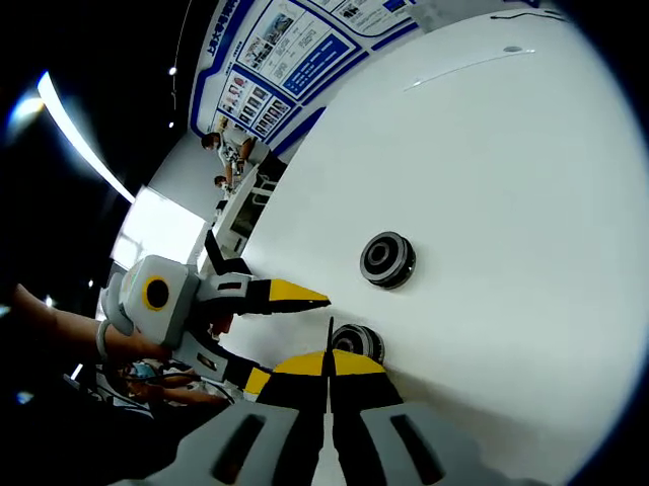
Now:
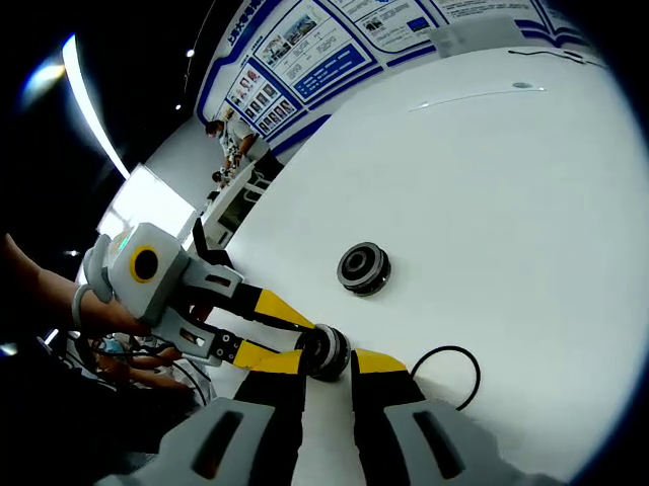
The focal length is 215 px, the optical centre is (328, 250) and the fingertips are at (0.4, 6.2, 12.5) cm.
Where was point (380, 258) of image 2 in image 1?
[404, 247]
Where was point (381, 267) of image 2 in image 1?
[406, 257]
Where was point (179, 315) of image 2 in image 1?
[196, 340]
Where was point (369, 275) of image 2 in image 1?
[395, 267]
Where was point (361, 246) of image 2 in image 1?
[381, 237]
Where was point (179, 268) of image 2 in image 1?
[191, 290]
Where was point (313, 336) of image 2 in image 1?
[344, 339]
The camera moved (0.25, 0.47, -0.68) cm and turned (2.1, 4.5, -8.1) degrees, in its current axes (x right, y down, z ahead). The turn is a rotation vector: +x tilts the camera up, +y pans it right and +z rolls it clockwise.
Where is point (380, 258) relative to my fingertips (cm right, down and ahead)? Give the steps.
Same point in image 1: (404, 247)
Lens distortion: small
Corrected for the turn = (404, 247) rotated by (-2.1, -4.5, 8.1) degrees = (385, 264)
Parallax in y = 264 - 258 = 6 px, too small to triangulate
Depth ~ 15.7 cm
Right of the camera = (x - centre x) * depth / focal length = (380 - 328) * 15.7 / 215 = 3.8 cm
Down from the camera = (y - centre y) * depth / focal length = (258 - 250) * 15.7 / 215 = 0.6 cm
From the fingertips = (right, down, depth) - fingertips = (3.8, 0.6, 15.7) - (0.4, 6.2, 12.5) = (3.4, -5.6, 3.2) cm
Between the fingers? no
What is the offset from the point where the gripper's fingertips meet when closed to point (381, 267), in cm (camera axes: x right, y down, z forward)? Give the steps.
Same point in image 1: (406, 257)
Lens distortion: small
Corrected for the turn = (406, 257) rotated by (-2.1, -4.5, 8.1) degrees = (385, 274)
Parallax in y = 274 - 267 = 7 px, too small to triangulate
Depth ~ 15.3 cm
Right of the camera = (x - centre x) * depth / focal length = (381 - 328) * 15.3 / 215 = 3.8 cm
Down from the camera = (y - centre y) * depth / focal length = (267 - 250) * 15.3 / 215 = 1.2 cm
From the fingertips = (right, down, depth) - fingertips = (3.8, 1.2, 15.3) - (0.4, 6.2, 12.5) = (3.4, -5.0, 2.8) cm
Between the fingers? no
